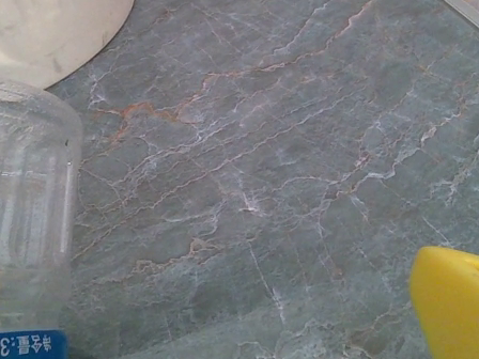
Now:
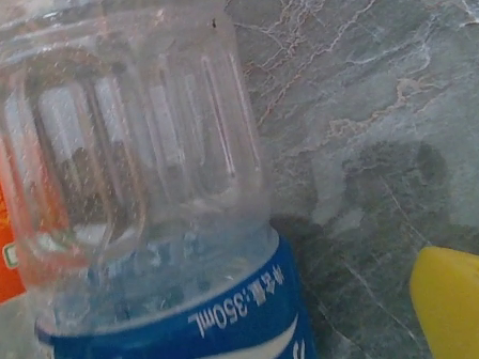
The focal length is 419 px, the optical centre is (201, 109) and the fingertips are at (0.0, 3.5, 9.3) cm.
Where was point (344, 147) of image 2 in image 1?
[142, 283]
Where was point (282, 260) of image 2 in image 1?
[56, 338]
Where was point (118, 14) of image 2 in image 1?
[4, 108]
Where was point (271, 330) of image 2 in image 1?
out of view
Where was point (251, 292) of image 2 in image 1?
[18, 341]
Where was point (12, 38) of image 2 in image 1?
out of view
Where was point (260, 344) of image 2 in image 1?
out of view
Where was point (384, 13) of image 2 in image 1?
[194, 191]
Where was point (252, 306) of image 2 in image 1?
[14, 351]
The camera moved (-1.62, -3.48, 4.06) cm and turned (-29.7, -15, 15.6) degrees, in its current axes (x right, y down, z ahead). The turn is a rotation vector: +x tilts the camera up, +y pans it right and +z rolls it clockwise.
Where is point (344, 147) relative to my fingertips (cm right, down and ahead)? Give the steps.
Match in image 1: (142, 283)
Lens distortion: small
Without the rotation = (142, 283) rotated by (29.7, 15, -15.6) degrees = (271, 52)
Disparity in y = 52 - 147 = -95 px
Pixels from centre = 52 - 109 = -57 px
Depth = (focal length * move down - pixels from centre * move ahead) / disparity = (419 * (-3.48) - (-57) * 4.06) / (-95) = (-1458.12 - (-231.42)) / (-95) = -1226.7 / (-95) = 12.9 cm
Right of the camera = (x - centre x) * depth / focal length = (344 - 201) * 12.9 / 419 = 4.4 cm
Down from the camera = (y - centre y) * depth / focal length = (147 - 109) * 12.9 / 419 = 1.2 cm
Offset = (right, down, depth) - fingertips = (4.4, 1.2, 12.9) - (0.0, 3.5, 9.3) = (4.4, -2.3, 3.6) cm
Would closing now pinch that exact spot? no
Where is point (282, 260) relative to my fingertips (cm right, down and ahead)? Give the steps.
Match in image 1: (56, 338)
Lens distortion: small
Without the rotation = (56, 338) rotated by (29.7, 15, -15.6) degrees = (211, 110)
Disparity in y = 110 - 260 = -150 px
Pixels from centre = 110 - 109 = 1 px
Depth = (focal length * move down - pixels from centre * move ahead) / disparity = (419 * (-3.48) - 1 * 4.06) / (-150) = (-1458.12 - 4.06) / (-150) = -1462.18 / (-150) = 9.7 cm
Right of the camera = (x - centre x) * depth / focal length = (282 - 201) * 9.7 / 419 = 1.9 cm
Down from the camera = (y - centre y) * depth / focal length = (260 - 109) * 9.7 / 419 = 3.5 cm
Offset = (right, down, depth) - fingertips = (1.9, 3.5, 9.7) - (0.0, 3.5, 9.3) = (1.9, 0.0, 0.4) cm
Would closing now pinch that exact spot? yes
